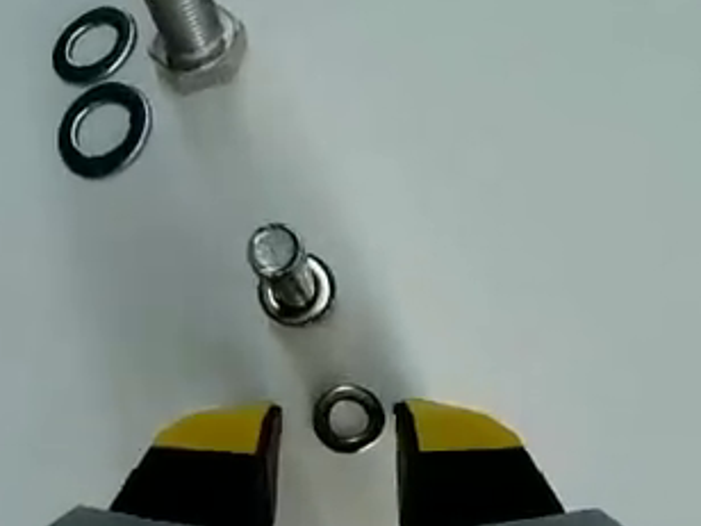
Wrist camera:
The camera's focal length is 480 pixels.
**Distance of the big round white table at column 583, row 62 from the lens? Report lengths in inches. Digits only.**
6.2

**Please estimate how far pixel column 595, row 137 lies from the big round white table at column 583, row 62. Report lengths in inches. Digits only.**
1.3

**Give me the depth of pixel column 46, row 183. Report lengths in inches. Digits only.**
5.4

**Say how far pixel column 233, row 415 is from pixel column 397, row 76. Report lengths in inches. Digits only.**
4.5

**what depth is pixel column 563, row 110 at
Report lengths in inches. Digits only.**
6.0

